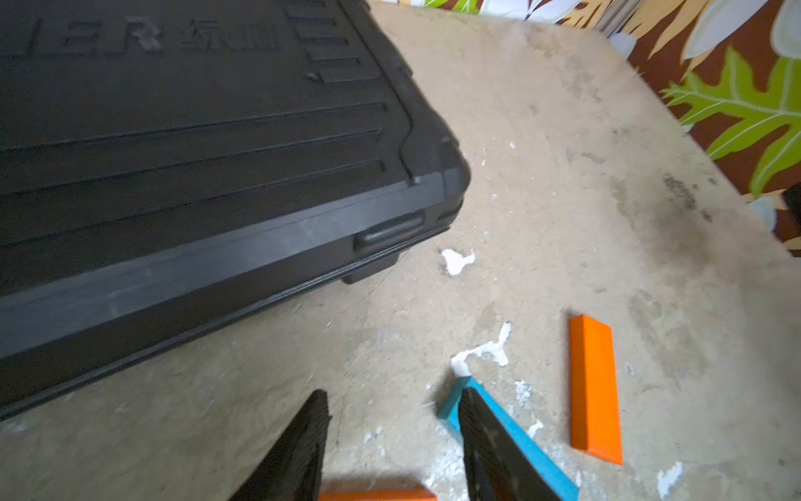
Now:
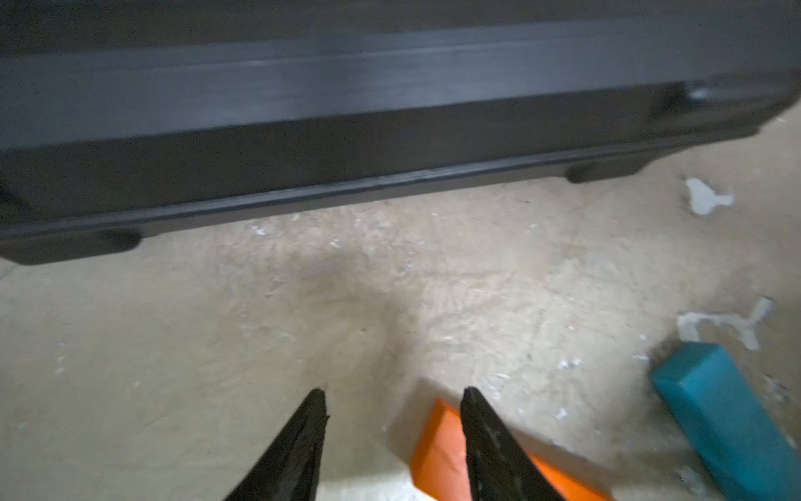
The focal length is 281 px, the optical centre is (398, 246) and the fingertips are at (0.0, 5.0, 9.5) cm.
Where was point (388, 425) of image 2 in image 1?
out of view
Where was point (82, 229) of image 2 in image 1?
out of view
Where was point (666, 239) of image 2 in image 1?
[434, 301]
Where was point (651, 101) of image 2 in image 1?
[348, 244]
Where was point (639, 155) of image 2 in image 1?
[381, 259]
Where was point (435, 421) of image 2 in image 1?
out of view
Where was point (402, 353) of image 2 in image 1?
[208, 495]
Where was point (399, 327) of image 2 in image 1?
[204, 469]
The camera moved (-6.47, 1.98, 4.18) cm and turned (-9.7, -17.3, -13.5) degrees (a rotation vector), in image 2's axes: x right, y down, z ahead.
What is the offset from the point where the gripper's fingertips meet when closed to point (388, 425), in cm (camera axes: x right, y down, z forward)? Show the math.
In image 1: out of view, so can't triangulate
Depth by eye ~ 12.0 cm
Right of the camera ~ -0.4 cm
Down from the camera ~ 7.2 cm
From the fingertips = (right, down, depth) - fingertips = (-0.4, 7.2, 12.0) - (0.0, 5.0, 9.5) = (-0.4, 2.2, 2.5) cm
Between the fingers? no
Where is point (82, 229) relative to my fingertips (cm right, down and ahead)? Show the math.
In image 1: out of view, so can't triangulate
Depth by eye ~ 8.7 cm
Right of the camera = (x - centre x) * depth / focal length = (82 - 398) * 8.7 / 281 = -9.8 cm
Down from the camera = (y - centre y) * depth / focal length = (229 - 246) * 8.7 / 281 = -0.5 cm
From the fingertips = (right, down, depth) - fingertips = (-9.8, -0.5, 8.7) - (0.0, 5.0, 9.5) = (-9.8, -5.5, -0.8) cm
Between the fingers? no
